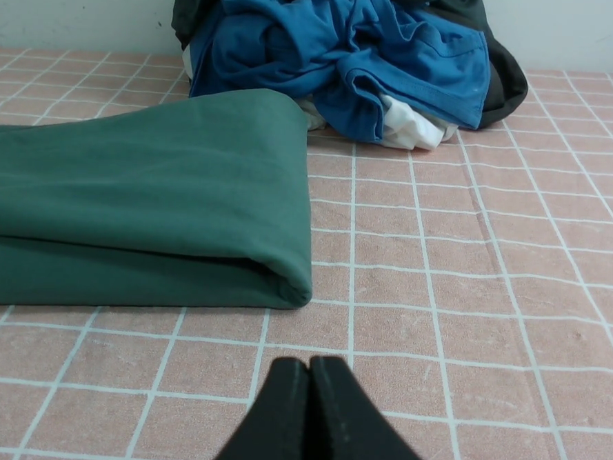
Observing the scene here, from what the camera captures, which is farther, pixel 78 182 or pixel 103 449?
pixel 78 182

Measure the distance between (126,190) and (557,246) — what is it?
0.28 m

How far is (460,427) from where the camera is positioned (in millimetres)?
294

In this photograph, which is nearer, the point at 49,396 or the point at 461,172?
the point at 49,396

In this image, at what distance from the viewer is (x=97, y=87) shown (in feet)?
2.11

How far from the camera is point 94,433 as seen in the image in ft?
0.92

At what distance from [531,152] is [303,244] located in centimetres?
27.6

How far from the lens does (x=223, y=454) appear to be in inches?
3.17

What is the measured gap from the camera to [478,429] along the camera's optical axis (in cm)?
29.4

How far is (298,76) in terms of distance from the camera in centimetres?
53.5

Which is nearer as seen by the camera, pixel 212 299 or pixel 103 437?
pixel 103 437

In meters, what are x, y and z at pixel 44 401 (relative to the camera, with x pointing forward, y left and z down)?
(0.293, 0.124, 0.081)

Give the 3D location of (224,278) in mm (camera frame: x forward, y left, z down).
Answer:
(353, 47, 27)

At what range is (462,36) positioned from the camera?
55.8cm

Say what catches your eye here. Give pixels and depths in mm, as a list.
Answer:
- white cloth (409,123): 525 mm
- blue garment (276,43): 530 mm

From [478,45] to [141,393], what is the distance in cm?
41.8

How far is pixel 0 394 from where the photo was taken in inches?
11.63

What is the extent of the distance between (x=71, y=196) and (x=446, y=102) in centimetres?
32.7
